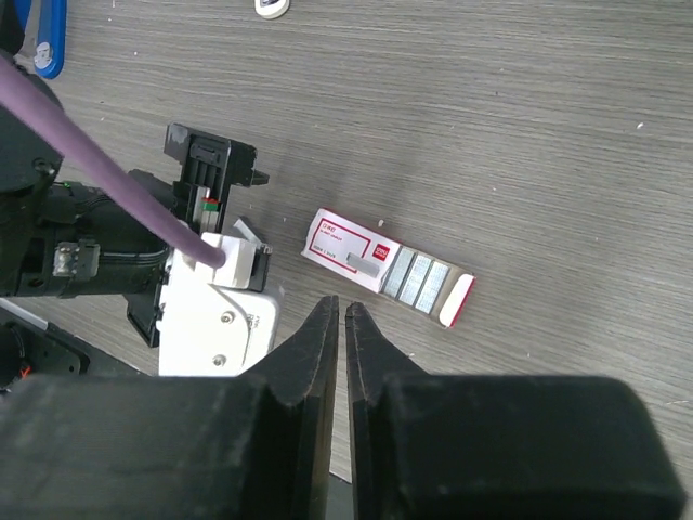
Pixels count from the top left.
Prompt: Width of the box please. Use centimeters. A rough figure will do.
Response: The physical width of the box comes out to 4 cm.

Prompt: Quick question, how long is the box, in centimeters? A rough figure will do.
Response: The physical length of the box comes to roughly 12 cm.

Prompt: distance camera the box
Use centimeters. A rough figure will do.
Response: Looking through the camera, the box is about 29 cm away.

